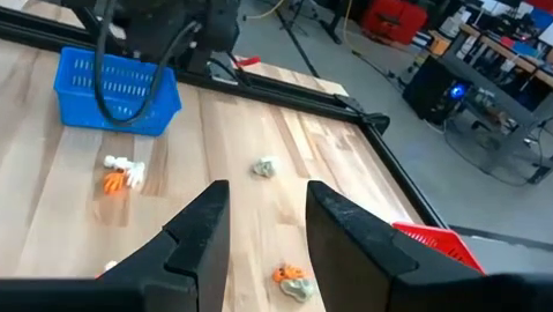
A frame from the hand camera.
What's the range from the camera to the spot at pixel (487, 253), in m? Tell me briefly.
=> 2.25 meters from the camera.
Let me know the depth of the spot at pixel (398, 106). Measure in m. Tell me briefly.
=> The spot at pixel (398, 106) sits about 3.60 meters away.
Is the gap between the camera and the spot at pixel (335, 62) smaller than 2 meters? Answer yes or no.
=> No
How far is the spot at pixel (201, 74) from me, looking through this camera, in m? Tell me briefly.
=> It's 0.66 meters away.
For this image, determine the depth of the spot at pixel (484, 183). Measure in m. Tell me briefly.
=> Looks like 3.00 meters.
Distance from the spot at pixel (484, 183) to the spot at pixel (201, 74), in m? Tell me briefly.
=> Around 2.90 meters, point to point.
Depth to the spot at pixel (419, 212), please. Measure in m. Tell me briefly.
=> I'd say 0.63 meters.
